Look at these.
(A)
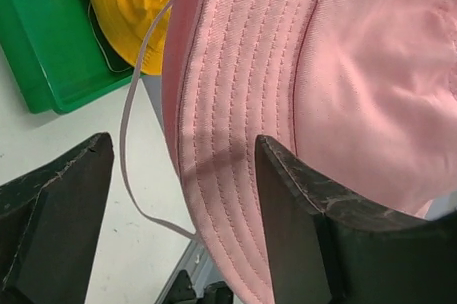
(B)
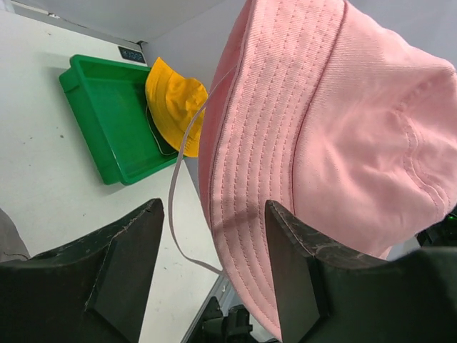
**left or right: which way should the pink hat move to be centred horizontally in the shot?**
left

